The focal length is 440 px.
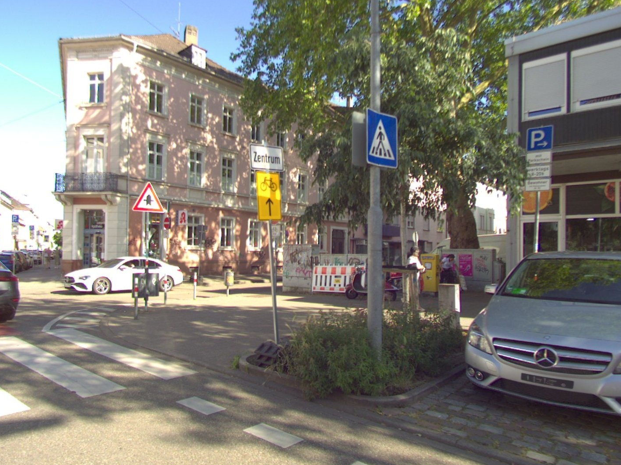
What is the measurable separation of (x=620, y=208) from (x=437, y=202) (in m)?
5.55

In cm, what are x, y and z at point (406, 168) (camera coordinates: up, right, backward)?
(73, 111, -527)

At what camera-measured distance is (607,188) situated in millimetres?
11308

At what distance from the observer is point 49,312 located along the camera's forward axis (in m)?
11.2

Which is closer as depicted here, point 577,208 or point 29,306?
point 29,306

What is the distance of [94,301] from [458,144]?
1300 cm

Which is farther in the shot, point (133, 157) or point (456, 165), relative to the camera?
point (133, 157)

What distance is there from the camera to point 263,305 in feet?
44.6

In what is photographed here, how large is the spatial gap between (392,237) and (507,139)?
114 feet

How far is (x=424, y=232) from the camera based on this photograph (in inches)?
1997

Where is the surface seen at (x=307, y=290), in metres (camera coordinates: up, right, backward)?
(-2.08, -0.12, -16.00)

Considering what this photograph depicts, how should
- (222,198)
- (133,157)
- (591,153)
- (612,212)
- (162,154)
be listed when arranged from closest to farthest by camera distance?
(591,153) → (612,212) → (133,157) → (162,154) → (222,198)

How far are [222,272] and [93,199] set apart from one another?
28.9 feet

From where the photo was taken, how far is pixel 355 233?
8808 millimetres

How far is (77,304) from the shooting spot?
43.8ft

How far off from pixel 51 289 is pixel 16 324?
12064 mm

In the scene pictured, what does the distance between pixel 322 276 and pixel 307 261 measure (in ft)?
2.78

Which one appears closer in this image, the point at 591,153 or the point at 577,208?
the point at 591,153

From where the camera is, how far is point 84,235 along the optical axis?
73.1ft

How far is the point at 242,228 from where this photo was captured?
2826 centimetres

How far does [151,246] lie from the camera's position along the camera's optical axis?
81.3 feet

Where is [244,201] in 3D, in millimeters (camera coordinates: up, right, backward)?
(1976, -4372, -28515)

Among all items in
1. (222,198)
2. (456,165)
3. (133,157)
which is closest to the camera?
(456,165)
